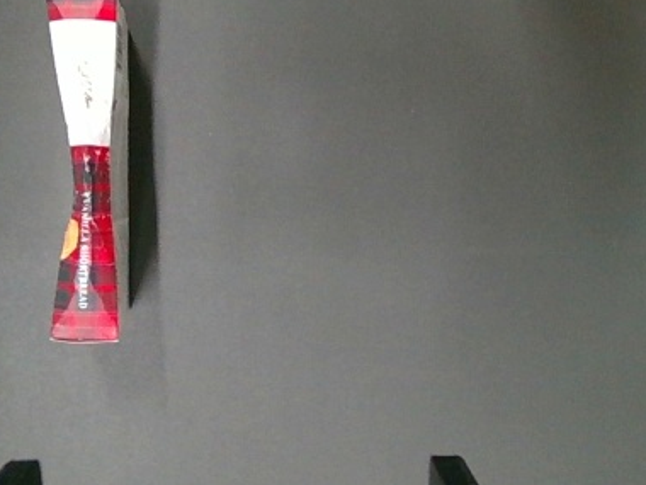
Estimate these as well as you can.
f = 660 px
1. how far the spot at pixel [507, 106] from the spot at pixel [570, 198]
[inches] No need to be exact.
~4 in
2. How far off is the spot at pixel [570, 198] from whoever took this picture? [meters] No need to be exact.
~0.55 m
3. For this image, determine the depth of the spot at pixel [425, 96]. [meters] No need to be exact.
~0.52 m
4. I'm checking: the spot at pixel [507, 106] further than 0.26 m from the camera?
yes
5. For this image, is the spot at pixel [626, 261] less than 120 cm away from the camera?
yes
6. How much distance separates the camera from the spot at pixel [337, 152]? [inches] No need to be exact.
~20 in
